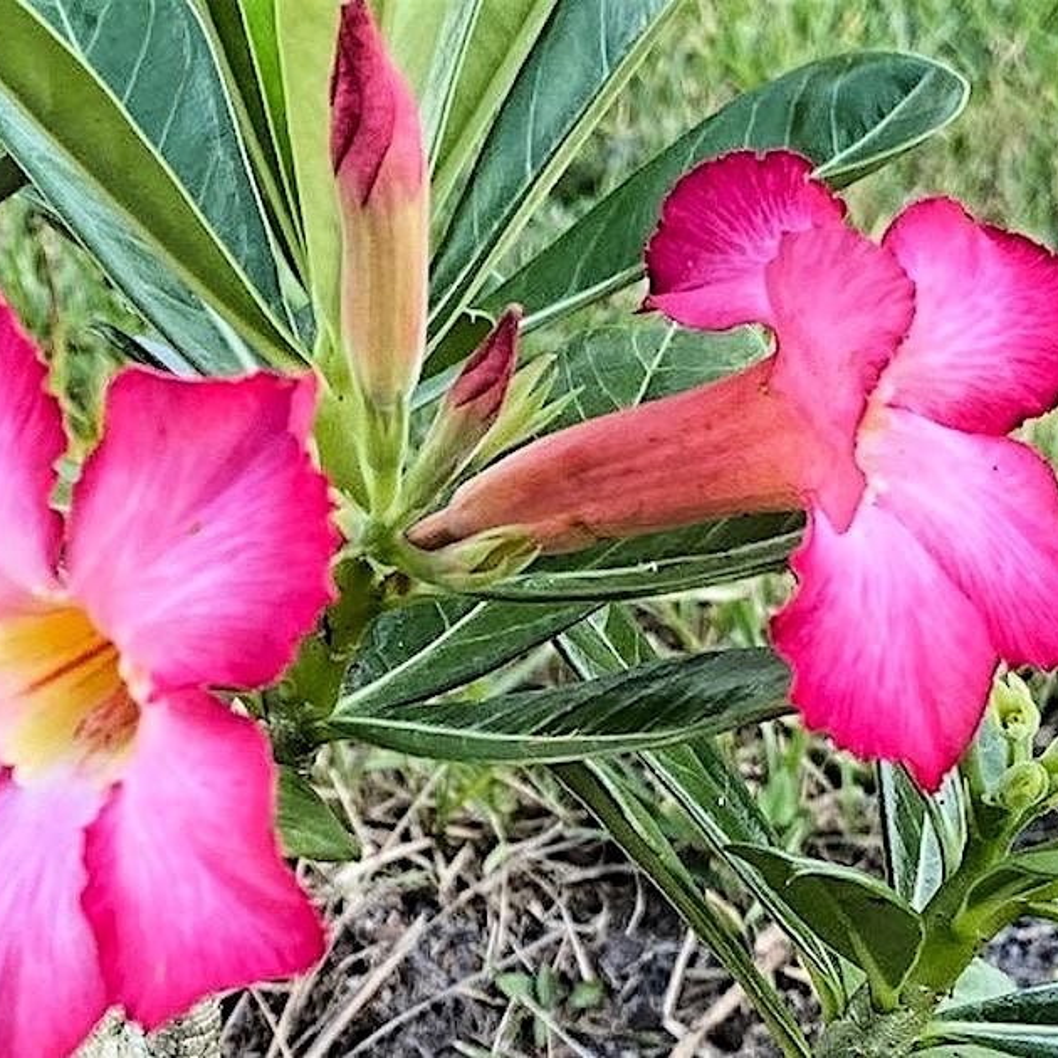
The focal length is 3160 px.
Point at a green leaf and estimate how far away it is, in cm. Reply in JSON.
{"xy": [761, 118], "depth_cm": 39.8}
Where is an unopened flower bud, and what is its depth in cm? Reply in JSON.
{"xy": [466, 412], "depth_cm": 32.1}
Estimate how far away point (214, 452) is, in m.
0.277
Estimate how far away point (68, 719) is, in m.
0.301
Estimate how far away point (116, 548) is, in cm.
28.5
